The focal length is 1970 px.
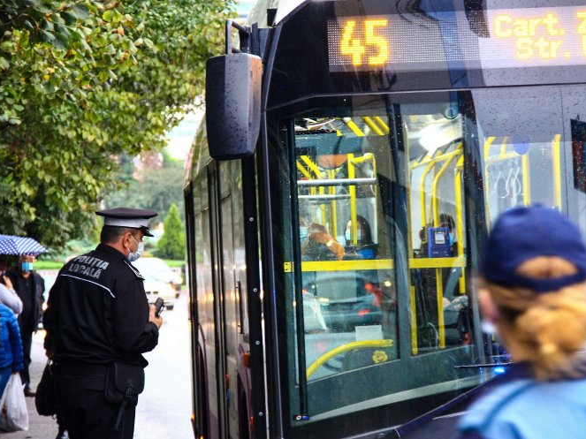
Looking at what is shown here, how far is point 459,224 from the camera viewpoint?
24.6 ft

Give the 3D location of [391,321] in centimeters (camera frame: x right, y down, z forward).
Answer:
(38, 39, 761)

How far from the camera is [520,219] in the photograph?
3.27m

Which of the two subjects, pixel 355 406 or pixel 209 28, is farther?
pixel 209 28

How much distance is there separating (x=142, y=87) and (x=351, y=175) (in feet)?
81.8

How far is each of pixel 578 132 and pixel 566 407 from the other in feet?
14.3

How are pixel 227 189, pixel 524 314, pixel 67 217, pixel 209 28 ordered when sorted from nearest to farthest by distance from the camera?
pixel 524 314
pixel 227 189
pixel 209 28
pixel 67 217

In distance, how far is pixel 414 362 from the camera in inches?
297

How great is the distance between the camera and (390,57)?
7.66m

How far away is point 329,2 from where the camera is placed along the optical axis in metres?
7.71

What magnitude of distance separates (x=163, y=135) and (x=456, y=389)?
2619cm

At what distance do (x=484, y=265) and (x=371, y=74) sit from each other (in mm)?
4333

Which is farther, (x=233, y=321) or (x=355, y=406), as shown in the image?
(x=233, y=321)

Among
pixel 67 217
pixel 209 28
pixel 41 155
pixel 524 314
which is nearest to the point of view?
pixel 524 314

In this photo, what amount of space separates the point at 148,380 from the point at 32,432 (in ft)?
31.7

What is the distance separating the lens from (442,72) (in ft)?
24.9

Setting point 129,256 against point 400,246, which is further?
point 129,256

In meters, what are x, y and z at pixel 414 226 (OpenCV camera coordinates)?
(0.47, 0.03, 7.59)

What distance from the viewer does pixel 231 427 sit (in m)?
10.9

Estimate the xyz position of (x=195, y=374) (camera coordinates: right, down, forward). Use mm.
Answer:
(-771, 1227, 15656)

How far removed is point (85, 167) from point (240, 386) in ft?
65.6

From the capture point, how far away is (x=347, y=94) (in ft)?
25.2

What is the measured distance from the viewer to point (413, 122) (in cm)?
763
